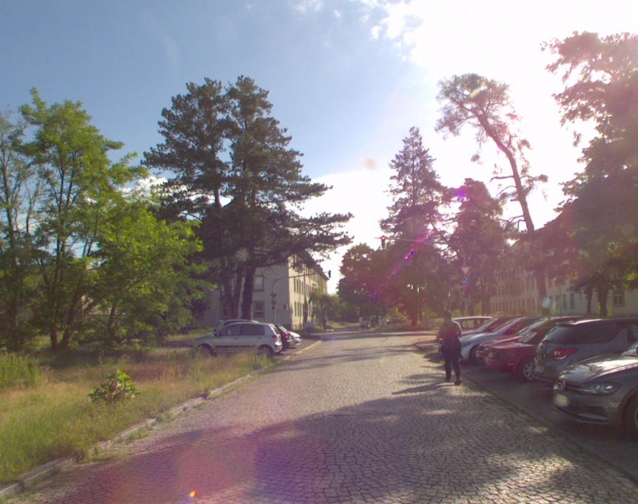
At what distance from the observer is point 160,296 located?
69.0 ft

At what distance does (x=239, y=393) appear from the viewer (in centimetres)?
1140

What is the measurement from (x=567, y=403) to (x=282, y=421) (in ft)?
13.3

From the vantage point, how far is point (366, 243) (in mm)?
80037

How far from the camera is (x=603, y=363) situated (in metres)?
6.55

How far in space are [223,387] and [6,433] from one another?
6.14 meters

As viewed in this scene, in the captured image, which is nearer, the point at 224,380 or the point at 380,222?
the point at 224,380

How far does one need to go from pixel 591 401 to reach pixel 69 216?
1852cm

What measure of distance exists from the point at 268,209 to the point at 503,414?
43665 mm

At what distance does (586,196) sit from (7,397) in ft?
73.1

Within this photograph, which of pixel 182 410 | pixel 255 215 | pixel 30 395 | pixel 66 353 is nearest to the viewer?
pixel 182 410

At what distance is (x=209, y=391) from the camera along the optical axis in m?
11.1

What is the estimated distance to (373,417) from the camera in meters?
7.63

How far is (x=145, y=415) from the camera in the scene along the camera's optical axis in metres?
8.43

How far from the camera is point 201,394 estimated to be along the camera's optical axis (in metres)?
11.1

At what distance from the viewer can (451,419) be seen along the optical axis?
733 cm

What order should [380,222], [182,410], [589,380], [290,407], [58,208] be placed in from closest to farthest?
1. [589,380]
2. [290,407]
3. [182,410]
4. [58,208]
5. [380,222]

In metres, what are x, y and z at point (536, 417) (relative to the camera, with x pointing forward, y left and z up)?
(7.62, -3.39, -2.51)

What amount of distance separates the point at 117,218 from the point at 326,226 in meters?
25.3

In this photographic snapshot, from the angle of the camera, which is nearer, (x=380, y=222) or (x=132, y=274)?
(x=132, y=274)

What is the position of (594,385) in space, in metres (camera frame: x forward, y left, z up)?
(6.24, -3.52, -1.67)

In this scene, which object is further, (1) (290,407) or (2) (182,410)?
(2) (182,410)

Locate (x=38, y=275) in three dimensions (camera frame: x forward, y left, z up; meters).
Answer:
(21.11, 10.73, -0.96)
